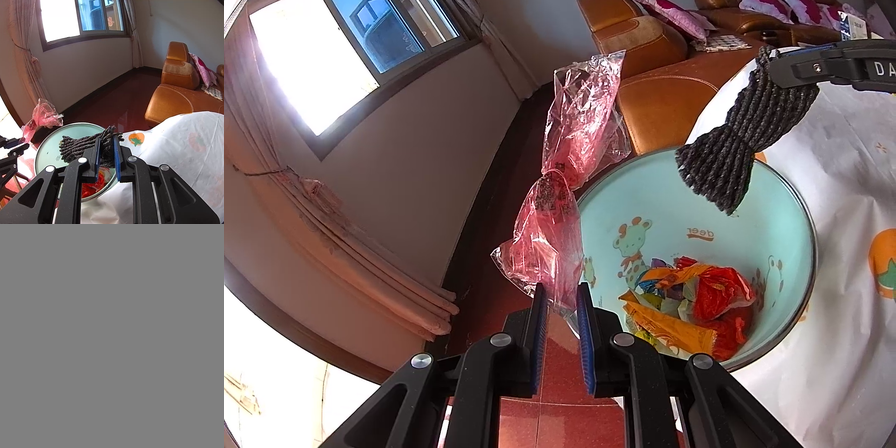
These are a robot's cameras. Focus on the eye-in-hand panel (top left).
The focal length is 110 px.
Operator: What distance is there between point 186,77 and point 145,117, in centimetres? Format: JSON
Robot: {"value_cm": 62.6}
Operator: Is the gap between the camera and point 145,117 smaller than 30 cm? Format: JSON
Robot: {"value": false}
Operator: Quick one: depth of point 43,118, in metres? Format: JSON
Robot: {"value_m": 0.175}
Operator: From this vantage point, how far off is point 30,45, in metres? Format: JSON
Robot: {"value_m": 0.618}
